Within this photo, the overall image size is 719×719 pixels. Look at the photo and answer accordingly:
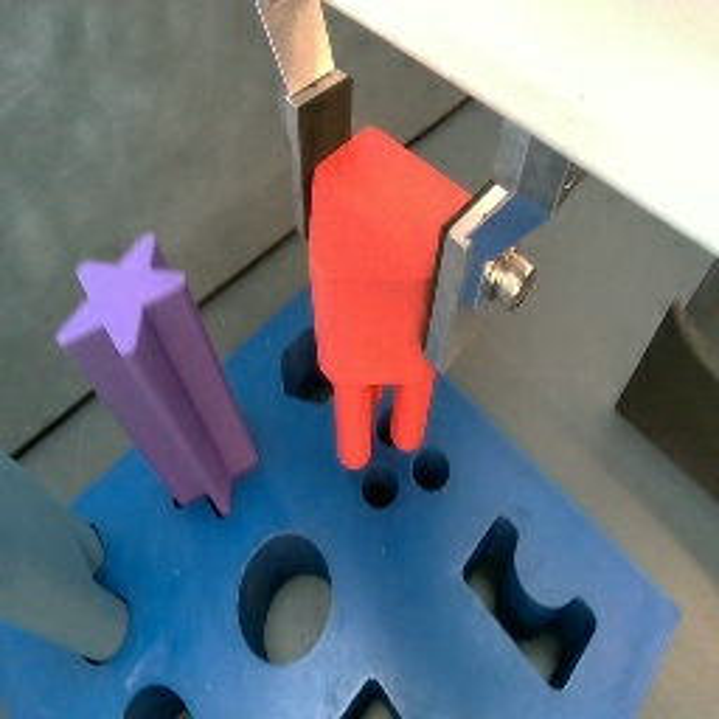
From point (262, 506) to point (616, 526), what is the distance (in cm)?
19.8

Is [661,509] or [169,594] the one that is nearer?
[169,594]

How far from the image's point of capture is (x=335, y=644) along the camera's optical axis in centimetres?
18.8

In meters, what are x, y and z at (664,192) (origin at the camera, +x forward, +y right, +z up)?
(0.061, 0.044, 0.018)

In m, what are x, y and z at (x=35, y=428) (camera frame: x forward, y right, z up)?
(0.303, -0.220, -0.034)

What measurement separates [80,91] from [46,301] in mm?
113

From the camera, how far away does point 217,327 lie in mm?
342

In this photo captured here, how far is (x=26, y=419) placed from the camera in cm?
30.1

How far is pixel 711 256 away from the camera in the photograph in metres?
0.331

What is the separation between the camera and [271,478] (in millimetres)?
225

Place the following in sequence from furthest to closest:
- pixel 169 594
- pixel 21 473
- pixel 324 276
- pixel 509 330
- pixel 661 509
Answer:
pixel 509 330
pixel 661 509
pixel 169 594
pixel 21 473
pixel 324 276

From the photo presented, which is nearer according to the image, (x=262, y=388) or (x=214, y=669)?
(x=214, y=669)

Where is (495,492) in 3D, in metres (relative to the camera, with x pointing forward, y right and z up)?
(0.211, 0.070, -0.047)

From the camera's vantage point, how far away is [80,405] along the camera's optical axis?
12.60 inches

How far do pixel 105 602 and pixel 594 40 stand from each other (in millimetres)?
215

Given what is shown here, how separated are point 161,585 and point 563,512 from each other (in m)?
0.190

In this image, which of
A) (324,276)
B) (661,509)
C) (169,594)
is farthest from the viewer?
(661,509)

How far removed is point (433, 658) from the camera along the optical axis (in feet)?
0.595

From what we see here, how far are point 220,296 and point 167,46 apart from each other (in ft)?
0.473

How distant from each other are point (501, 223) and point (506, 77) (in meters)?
0.037

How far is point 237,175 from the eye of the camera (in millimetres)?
353

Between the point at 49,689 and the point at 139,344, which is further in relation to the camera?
the point at 49,689

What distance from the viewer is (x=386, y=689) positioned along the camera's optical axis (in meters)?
0.178
